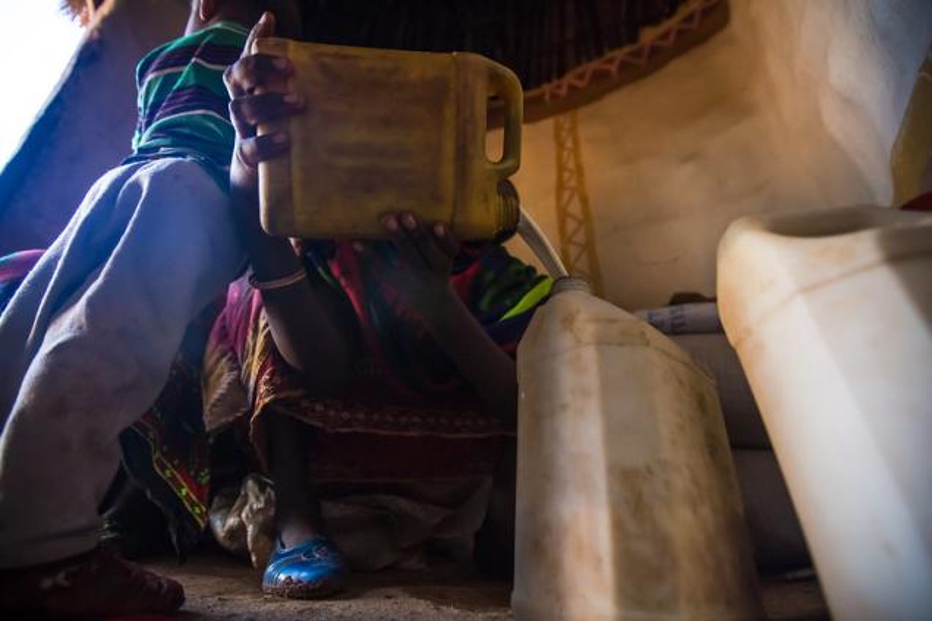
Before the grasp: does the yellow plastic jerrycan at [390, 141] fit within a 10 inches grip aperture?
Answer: Yes.
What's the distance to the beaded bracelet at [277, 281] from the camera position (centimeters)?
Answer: About 98.6 centimeters.
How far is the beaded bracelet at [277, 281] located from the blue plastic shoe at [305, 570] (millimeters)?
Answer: About 333 millimeters.
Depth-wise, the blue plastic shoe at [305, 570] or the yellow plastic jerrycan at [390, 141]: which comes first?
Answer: The yellow plastic jerrycan.
